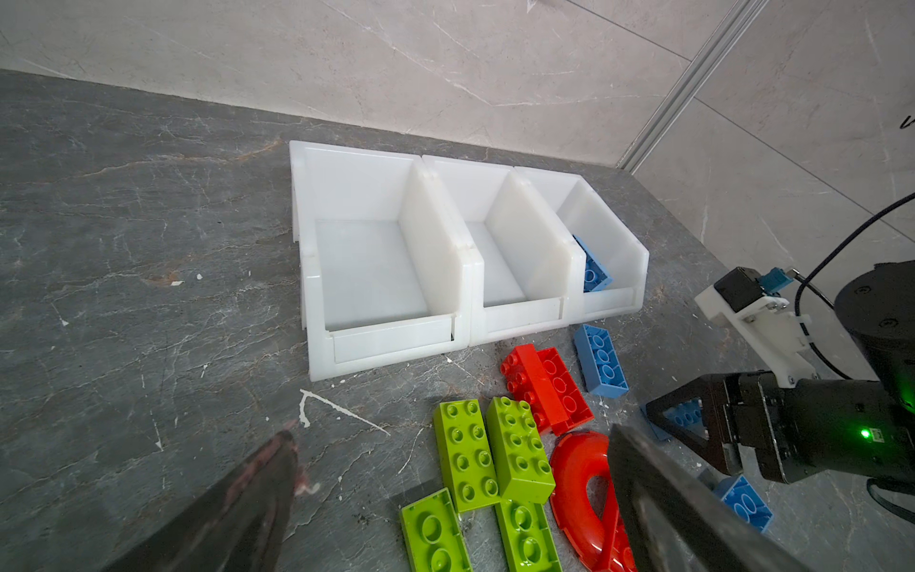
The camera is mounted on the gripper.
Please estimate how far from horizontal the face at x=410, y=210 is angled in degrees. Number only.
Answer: 88
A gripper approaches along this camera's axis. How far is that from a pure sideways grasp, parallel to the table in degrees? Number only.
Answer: 45
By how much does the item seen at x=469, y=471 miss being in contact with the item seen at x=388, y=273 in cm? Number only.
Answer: 3
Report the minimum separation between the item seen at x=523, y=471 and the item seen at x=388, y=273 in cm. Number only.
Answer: 4
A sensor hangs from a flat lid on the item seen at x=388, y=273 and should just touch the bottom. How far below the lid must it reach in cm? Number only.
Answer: 8
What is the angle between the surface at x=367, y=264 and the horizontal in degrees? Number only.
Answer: 3
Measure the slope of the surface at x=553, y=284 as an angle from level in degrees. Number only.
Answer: 89
